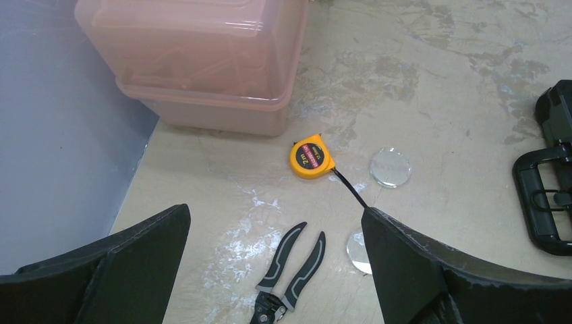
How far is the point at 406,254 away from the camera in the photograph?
0.094 meters

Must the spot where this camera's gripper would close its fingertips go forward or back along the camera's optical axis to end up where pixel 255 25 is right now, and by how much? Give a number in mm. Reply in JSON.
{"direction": "forward", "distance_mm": 110}

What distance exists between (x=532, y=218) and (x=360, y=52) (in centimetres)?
35.1

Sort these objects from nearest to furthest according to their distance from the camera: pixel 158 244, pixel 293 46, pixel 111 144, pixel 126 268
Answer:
pixel 126 268, pixel 158 244, pixel 293 46, pixel 111 144

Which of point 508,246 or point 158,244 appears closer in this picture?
point 158,244

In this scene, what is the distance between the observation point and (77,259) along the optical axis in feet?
0.256

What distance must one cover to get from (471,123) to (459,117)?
0.78 inches

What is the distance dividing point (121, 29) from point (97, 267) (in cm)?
27.9

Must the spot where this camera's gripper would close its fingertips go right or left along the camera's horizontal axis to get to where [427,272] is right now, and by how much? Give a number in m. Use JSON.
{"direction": "right", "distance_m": 0.045}

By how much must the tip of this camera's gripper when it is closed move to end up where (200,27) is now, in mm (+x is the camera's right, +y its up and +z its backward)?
(-74, 148, -115)

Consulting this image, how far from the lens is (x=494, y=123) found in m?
0.444

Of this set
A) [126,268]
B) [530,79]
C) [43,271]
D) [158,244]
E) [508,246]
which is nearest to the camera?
[43,271]

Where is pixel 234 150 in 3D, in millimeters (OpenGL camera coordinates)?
(-84, 20, -445)

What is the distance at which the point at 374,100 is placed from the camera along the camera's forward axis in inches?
18.36

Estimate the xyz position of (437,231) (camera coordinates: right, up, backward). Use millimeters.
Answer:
(200, -92, -392)

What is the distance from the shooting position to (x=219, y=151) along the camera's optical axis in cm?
44.5

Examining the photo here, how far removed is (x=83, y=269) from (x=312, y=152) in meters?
0.358

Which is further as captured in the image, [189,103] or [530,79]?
[530,79]

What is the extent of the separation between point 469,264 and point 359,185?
0.347 meters

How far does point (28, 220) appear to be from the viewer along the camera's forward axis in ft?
1.049

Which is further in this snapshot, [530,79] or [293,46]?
[530,79]

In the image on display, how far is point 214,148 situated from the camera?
0.447 meters

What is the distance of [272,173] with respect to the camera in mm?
429

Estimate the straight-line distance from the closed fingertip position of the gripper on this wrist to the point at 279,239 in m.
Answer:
0.260

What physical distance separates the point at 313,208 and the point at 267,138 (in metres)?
0.130

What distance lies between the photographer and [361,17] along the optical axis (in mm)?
529

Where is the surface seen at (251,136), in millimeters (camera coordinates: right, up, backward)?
(-59, 42, -452)
